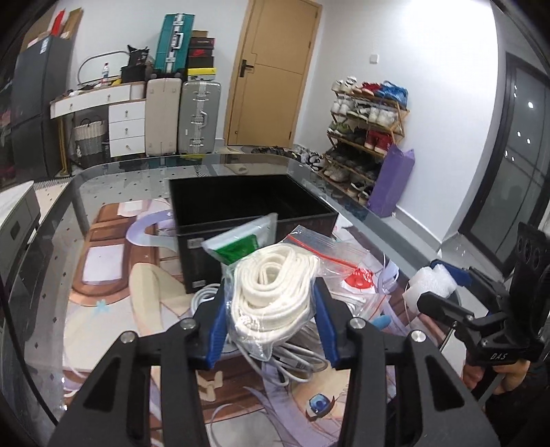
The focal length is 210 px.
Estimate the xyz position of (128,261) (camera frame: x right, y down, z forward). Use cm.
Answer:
(-17.1, 3.9, 20.5)

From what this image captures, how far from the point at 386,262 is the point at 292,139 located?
2.64 m

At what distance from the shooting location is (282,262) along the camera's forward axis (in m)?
0.13

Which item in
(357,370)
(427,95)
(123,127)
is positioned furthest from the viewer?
(123,127)

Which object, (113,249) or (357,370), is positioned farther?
(113,249)

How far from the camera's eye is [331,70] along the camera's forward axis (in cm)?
181.8

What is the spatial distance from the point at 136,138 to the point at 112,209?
1.65 m

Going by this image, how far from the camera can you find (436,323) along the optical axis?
0.666ft

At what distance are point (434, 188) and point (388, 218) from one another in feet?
1.51

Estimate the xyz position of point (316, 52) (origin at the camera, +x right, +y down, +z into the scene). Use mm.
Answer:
(529, -2195, 1904)

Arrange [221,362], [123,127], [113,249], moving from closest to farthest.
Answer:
[221,362]
[113,249]
[123,127]

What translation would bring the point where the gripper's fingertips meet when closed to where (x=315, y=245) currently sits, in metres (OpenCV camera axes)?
(0.032, -0.022, 0.026)

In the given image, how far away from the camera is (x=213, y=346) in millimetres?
71

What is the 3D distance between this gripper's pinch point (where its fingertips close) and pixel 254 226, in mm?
64

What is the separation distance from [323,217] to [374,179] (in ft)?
4.76

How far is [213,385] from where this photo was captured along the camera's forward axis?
126mm

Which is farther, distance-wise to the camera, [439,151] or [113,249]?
[439,151]

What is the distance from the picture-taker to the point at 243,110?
6.998 feet

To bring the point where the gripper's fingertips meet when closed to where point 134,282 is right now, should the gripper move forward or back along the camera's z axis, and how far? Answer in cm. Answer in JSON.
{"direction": "forward", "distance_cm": 5.5}

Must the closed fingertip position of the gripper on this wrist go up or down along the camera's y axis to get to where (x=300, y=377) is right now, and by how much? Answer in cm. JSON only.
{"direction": "down", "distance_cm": 8.9}

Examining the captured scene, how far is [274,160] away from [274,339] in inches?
25.72

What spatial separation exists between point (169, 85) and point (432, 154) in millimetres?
2107

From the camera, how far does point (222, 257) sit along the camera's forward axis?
0.544ft

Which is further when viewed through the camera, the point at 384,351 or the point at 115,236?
the point at 115,236

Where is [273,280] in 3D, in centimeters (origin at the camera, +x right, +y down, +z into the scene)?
(0.0, 3.0, 11.8)

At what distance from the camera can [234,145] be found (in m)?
2.35

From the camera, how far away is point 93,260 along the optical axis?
7.36 inches
